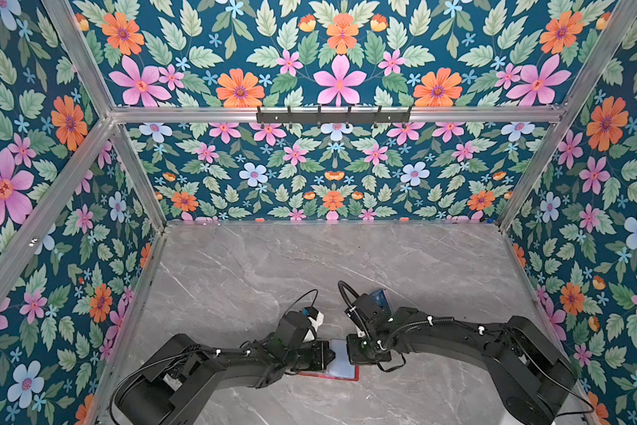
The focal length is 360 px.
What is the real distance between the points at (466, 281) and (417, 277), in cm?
14.5
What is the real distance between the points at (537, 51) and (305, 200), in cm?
72.1
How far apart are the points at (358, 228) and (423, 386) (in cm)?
54.9
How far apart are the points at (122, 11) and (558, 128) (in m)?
1.095
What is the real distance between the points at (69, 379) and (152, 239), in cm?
52.9
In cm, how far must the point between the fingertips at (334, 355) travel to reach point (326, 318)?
12.8
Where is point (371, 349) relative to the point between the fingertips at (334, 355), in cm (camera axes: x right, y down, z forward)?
7.4, -4.7, -13.0
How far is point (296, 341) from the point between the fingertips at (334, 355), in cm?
21.6
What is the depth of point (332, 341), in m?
0.941
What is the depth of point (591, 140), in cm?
88.3
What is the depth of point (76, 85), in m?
0.861
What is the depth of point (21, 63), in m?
0.697
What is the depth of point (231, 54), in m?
0.843
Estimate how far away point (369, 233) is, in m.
1.202
